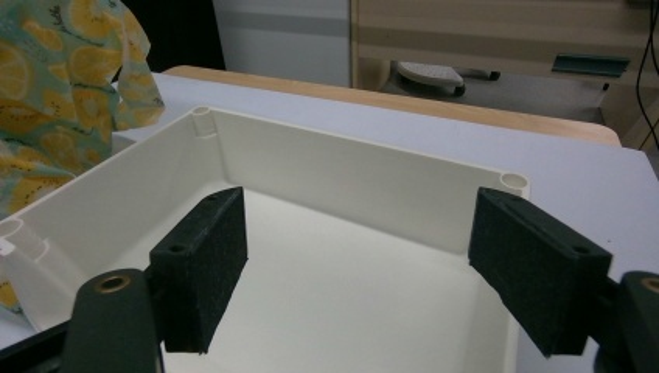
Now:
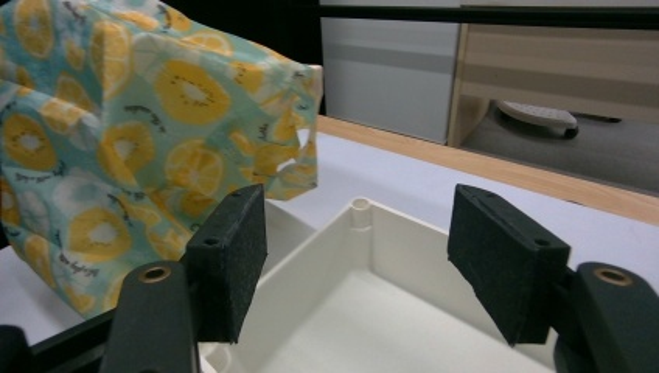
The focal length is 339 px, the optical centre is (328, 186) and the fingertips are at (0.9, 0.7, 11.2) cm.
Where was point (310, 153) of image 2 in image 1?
[136, 57]
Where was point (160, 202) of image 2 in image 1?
out of view
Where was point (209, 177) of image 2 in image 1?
[11, 77]
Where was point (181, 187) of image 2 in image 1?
out of view
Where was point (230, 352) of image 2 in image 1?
[49, 240]
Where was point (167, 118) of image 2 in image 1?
out of view
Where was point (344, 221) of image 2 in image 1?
[185, 130]
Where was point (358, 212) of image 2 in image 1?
[198, 118]
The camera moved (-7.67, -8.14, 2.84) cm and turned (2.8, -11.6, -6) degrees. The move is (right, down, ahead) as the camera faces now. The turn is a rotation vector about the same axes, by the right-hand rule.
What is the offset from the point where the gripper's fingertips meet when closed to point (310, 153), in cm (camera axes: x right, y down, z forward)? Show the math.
Same point in image 1: (136, 57)
Lens distortion: small
Corrected for the turn = (136, 57) rotated by (-2.8, 11.6, 6) degrees = (232, 71)
Parallax in y = 71 − 153 = -82 px
Pixels from centre = 71 − 186 = -115 px
Depth = (focal length × move down − pixels from centre × move ahead) ÷ parallax = (339 × (-8.14) − (-115) × 2.84) ÷ (-82) = (-2759.46 − (-326.6)) ÷ (-82) = -2432.86 ÷ (-82) = 29.7 cm
Right of the camera = (x − centre x) × depth ÷ focal length = (310 − 328) × 29.7 ÷ 339 = -1.6 cm
Down from the camera = (y − centre y) × depth ÷ focal length = (153 − 186) × 29.7 ÷ 339 = -2.9 cm
From the fingertips = (right, down, depth) − fingertips = (-1.6, -2.9, 29.7) − (0.9, 0.7, 11.2) = (-2.5, -3.6, 18.5) cm
If I closed now, would that point be between the fingertips? no
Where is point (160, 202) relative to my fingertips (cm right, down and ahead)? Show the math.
Same point in image 1: out of view, so can't triangulate
Estimated depth ≈ 25.7 cm
Right of the camera = (x − centre x) × depth ÷ focal length = (160 − 328) × 25.7 ÷ 339 = -12.7 cm
Down from the camera = (y − centre y) × depth ÷ focal length = (202 − 186) × 25.7 ÷ 339 = 1.2 cm
From the fingertips = (right, down, depth) − fingertips = (-12.7, 1.2, 25.7) − (0.9, 0.7, 11.2) = (-13.6, 0.5, 14.5) cm
If I closed now, would that point be between the fingertips? no
